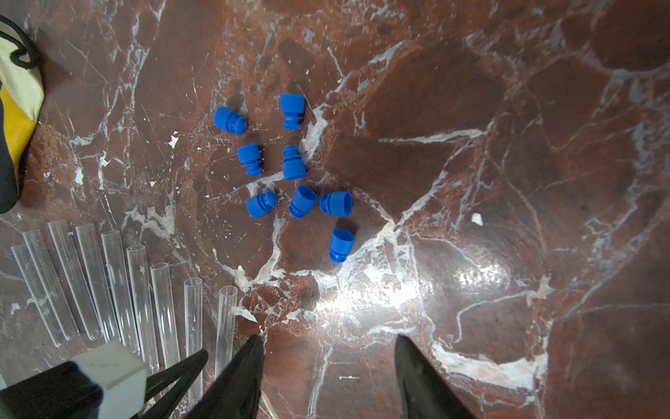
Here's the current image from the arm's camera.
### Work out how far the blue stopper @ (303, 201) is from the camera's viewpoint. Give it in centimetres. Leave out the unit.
16.0

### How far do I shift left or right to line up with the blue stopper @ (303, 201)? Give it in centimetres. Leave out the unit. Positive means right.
-1.7

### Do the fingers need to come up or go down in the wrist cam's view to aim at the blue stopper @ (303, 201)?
up

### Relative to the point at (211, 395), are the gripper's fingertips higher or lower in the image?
higher

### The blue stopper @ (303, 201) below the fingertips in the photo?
no

